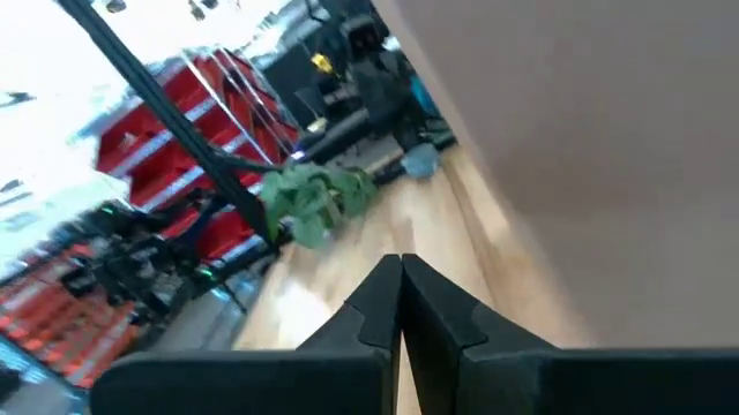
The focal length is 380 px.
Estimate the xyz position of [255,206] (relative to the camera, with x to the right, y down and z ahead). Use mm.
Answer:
(-225, -4, 762)

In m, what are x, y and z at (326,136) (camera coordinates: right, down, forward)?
(-0.110, -0.196, 1.018)

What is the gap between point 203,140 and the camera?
0.73 m

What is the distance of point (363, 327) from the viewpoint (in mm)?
63

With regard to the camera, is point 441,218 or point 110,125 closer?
point 441,218

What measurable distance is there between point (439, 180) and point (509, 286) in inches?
11.68

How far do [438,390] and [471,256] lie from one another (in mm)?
345

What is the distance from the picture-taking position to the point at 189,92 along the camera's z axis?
2289mm

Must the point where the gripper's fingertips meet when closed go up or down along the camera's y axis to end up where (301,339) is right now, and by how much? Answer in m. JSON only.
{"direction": "down", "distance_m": 0.145}

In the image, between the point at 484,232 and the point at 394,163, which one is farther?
the point at 394,163

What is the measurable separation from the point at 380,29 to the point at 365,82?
0.309 feet

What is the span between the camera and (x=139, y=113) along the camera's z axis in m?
2.30

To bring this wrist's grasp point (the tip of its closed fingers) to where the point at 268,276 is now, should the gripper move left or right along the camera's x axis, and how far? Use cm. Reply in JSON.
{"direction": "left", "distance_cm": 20.0}

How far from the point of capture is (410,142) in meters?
0.72

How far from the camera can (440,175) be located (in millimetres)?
617

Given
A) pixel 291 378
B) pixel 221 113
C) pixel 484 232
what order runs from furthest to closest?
1. pixel 221 113
2. pixel 484 232
3. pixel 291 378

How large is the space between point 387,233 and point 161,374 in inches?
20.95

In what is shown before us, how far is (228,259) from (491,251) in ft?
2.15

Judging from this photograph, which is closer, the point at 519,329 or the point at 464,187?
the point at 519,329

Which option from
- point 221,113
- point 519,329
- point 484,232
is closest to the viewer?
point 519,329

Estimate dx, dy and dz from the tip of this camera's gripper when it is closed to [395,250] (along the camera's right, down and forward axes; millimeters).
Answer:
(28, 38, 398)

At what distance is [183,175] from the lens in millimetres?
2439

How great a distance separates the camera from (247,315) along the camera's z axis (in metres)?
0.64

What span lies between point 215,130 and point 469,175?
218.6 cm

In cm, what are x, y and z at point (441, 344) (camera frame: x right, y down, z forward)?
(1.4, 2.5, 6.8)

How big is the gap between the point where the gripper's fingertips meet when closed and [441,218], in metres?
0.40

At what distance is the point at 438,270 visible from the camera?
41.8 cm
